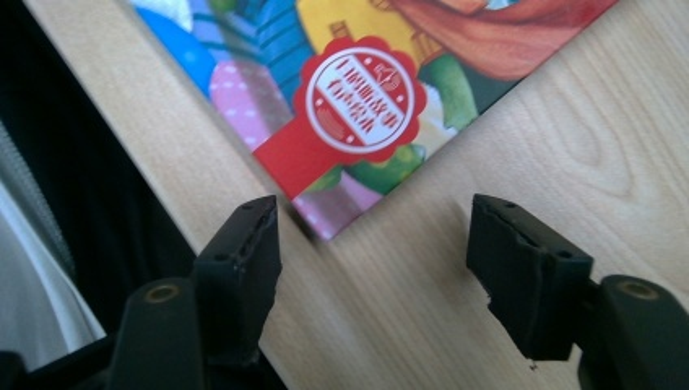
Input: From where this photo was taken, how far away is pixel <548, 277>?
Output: ~64 millimetres
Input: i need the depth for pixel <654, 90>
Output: ~110 millimetres
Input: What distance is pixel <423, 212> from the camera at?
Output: ~108 millimetres
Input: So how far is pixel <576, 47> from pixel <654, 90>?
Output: ~27 millimetres
